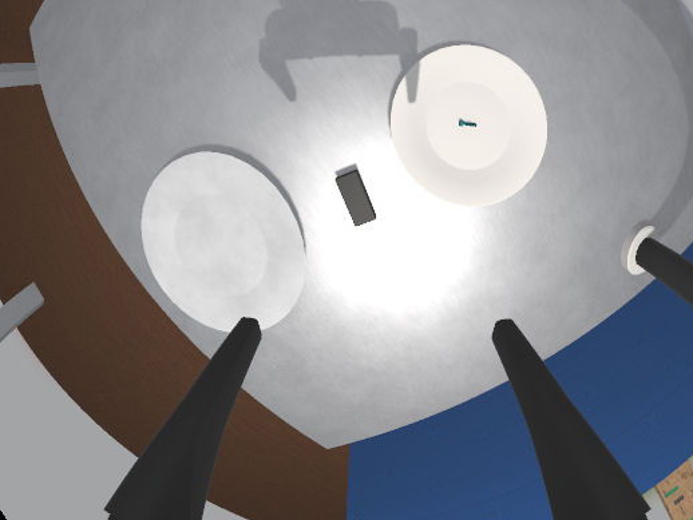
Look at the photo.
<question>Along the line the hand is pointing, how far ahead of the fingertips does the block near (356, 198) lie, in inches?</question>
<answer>8.7</answer>
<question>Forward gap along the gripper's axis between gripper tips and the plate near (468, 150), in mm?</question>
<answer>238</answer>
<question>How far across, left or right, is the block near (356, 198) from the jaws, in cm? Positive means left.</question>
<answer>2.3</answer>
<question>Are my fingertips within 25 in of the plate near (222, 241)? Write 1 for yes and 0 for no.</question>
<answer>1</answer>
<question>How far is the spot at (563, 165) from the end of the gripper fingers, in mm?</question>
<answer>342</answer>
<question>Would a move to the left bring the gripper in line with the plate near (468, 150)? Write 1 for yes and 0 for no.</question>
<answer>0</answer>
